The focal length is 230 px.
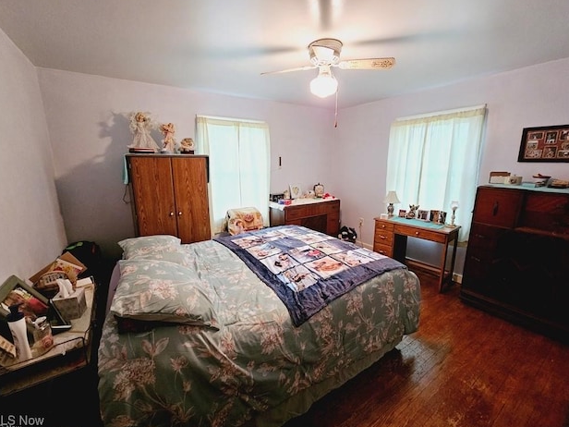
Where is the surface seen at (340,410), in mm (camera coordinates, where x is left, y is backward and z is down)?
(-356, -1510, 1256)

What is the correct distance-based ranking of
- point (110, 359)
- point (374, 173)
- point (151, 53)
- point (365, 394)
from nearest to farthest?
point (110, 359)
point (365, 394)
point (151, 53)
point (374, 173)

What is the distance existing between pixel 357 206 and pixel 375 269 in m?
2.60

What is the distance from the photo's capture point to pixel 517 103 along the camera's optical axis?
8.10 feet

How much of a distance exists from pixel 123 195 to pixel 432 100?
4134mm

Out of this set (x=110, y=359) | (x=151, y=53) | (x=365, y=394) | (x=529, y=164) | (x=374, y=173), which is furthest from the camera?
(x=374, y=173)

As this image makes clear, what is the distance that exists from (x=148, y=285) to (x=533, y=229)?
320 cm

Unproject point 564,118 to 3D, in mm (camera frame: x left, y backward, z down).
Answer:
(-2644, -2227, -895)

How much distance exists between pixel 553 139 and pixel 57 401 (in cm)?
425

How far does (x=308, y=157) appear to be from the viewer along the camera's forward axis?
4.32 meters

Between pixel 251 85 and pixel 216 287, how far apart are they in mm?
2443

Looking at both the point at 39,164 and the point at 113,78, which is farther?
the point at 113,78

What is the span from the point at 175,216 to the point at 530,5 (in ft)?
10.6

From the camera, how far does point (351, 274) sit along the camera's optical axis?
175 centimetres

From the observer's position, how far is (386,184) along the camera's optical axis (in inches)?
147

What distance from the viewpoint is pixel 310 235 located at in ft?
8.76

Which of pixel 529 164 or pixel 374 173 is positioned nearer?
pixel 529 164

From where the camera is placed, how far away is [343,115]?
4.29m

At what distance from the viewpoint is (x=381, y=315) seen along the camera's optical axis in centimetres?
172

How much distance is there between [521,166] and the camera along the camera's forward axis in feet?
8.27

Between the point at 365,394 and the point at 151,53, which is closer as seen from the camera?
the point at 365,394

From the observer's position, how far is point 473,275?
102 inches

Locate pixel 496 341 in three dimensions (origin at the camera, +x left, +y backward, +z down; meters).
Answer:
(-1.87, -2.10, 1.13)
